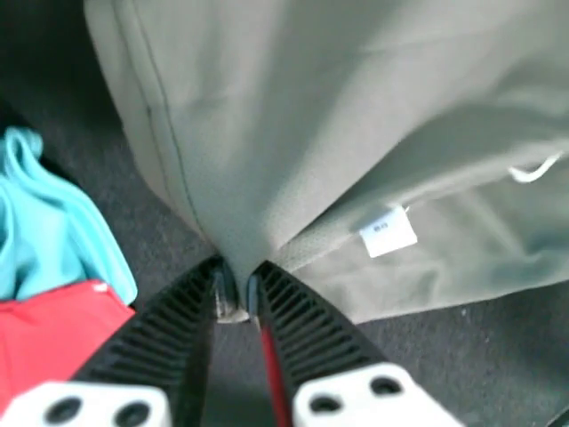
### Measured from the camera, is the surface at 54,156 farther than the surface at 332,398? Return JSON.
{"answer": true}

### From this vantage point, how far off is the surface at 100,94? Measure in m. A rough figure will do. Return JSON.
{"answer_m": 0.17}

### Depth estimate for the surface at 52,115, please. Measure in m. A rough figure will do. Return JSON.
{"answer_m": 0.17}

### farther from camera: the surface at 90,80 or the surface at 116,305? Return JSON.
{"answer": "surface at 116,305"}

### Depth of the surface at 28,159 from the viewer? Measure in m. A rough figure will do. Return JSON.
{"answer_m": 0.17}

